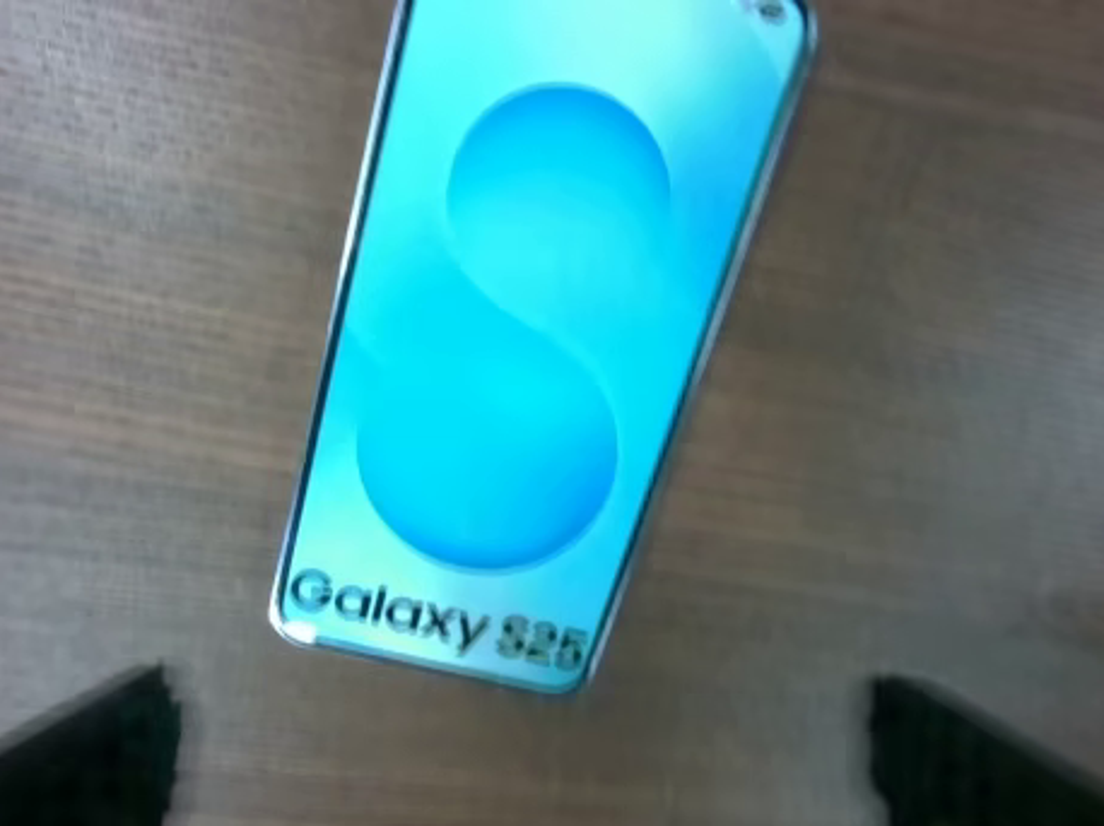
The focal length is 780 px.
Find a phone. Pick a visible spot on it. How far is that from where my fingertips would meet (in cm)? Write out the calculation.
Where the fingertips would meet: at (531, 712), depth ≈ 9.5 cm
Phone: at (582, 116), depth ≈ 14.2 cm
Forward = object depth − fingertip depth = 14.2 − 9.5 = 4.7 cm
Right of the fingertips ≈ 0.9 cm
Down from the fingertips ≈ -9.2 cm
Straight-line distance = √(forward² + right² + down²) = √(4.7² + 0.9² + (-9.2)²) = 10.4 cm
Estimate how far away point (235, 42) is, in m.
0.140
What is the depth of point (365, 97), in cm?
14.5
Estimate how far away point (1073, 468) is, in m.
0.179
